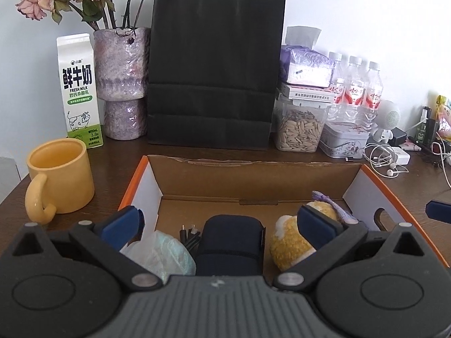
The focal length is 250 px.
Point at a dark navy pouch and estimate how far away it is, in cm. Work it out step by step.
Position in the image: (231, 245)
Opposite edges: (198, 245), (264, 245)
Apparent span = 264 - 198 = 66 px
True span: about 6.9 cm
Distance = focal length * true span / apparent span = 250 * 6.9 / 66 = 26.1 cm
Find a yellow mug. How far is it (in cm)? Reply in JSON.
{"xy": [60, 176], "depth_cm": 26.7}
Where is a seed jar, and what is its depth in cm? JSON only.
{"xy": [300, 127], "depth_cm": 49.6}
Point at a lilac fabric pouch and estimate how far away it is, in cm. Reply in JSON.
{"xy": [333, 205], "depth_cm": 25.5}
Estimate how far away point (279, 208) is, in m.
0.346
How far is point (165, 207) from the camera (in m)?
0.329
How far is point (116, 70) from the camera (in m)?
0.433
